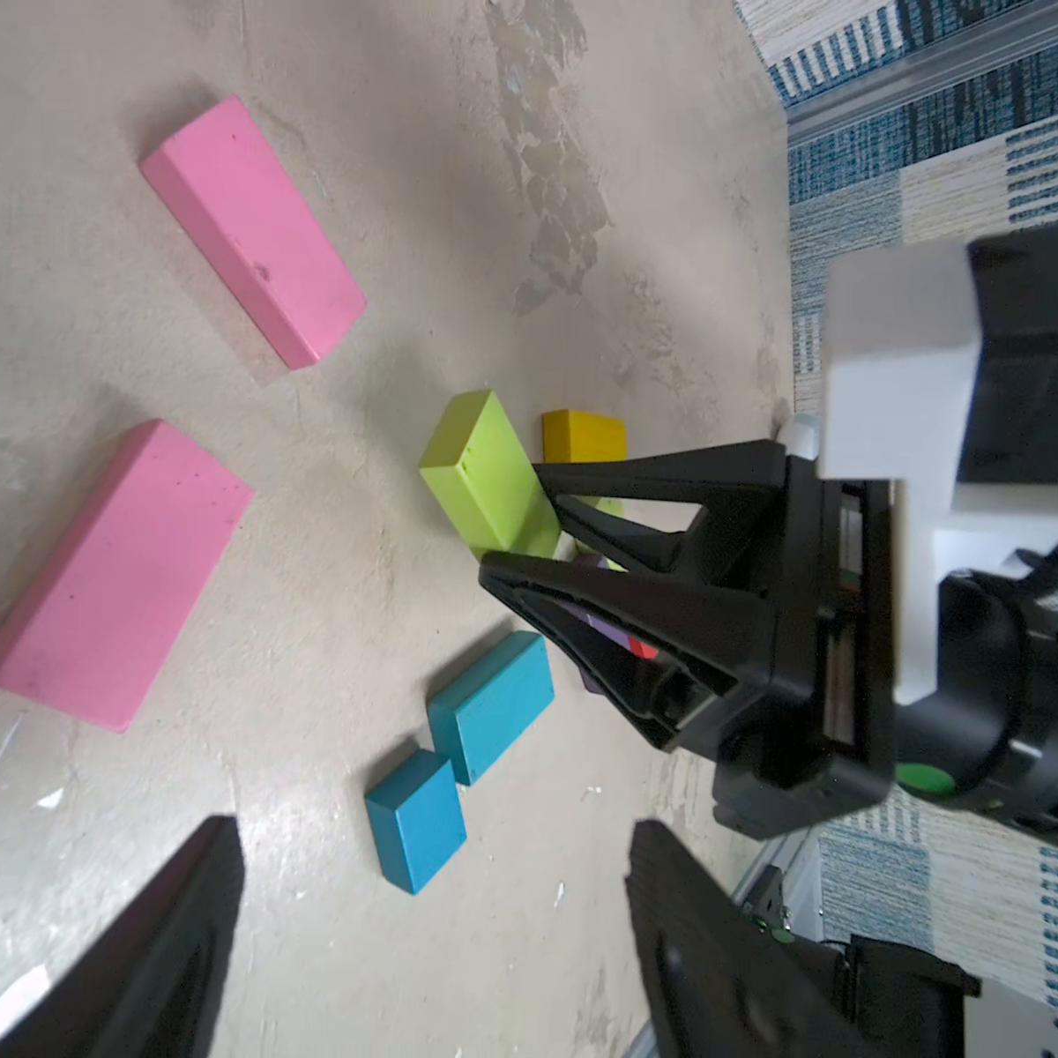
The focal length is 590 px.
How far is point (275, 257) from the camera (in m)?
0.151
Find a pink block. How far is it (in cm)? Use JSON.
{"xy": [84, 644], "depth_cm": 11.8}
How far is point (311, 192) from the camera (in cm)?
17.7
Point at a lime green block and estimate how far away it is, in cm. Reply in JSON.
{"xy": [478, 472], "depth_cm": 17.5}
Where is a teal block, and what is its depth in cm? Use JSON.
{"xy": [495, 699], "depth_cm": 21.7}
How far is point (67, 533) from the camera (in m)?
0.126
